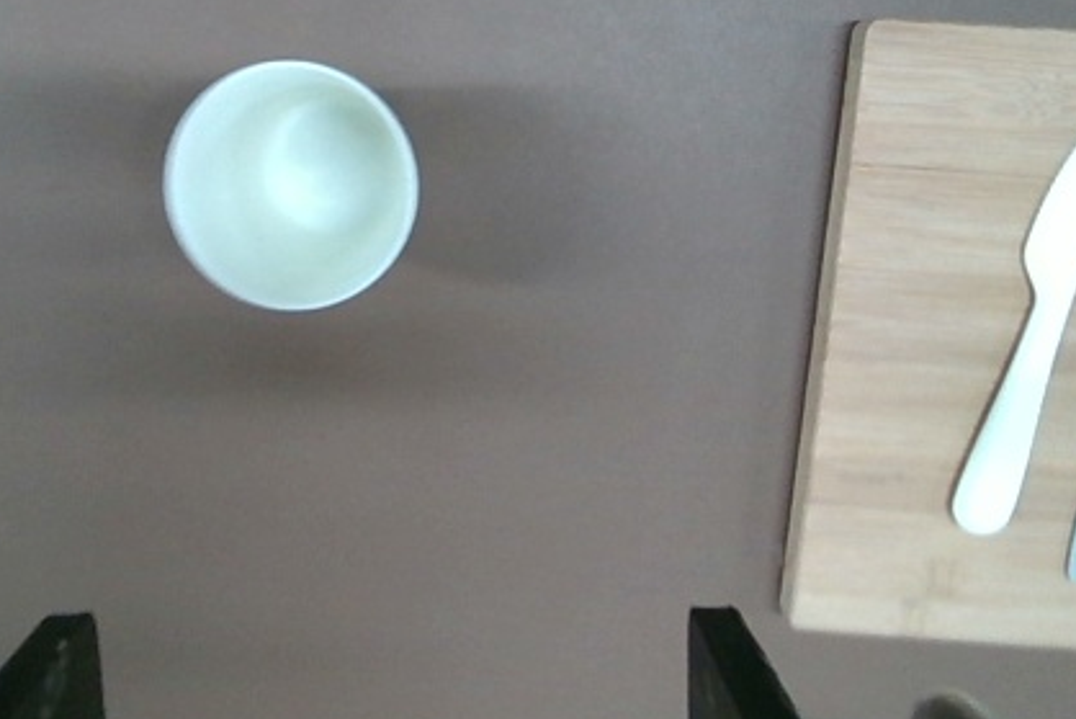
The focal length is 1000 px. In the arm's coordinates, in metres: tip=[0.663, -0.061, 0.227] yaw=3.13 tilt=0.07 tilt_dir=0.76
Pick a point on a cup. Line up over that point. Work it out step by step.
Cup: pixel (289, 181)
Where the gripper would land: (453, 320)
Error right in the image ≈ -0.062 m
Error up in the image ≈ 0.054 m
Image right, in the arm's axes = (cos(yaw), sin(yaw)) = (cos(3.13), sin(3.13)) = (-1.000, 0.012)
Image up, in the arm's axes = (-sin(yaw), cos(yaw)) = (-0.012, -1.000)
Move = error right × image right + error up × image up = -0.062 × (-1.000, 0.012) + 0.054 × (-0.012, -1.000) = (0.061, -0.055) m
New position = tip + move = (0.663, -0.061) + (0.061, -0.055) = (0.724, -0.116) m
Length of the move = √(0.061² + (-0.055)²) = 0.082 m
Lined up to begin with (within 0.02 m)? 0.082 ≥ 0.02, so no
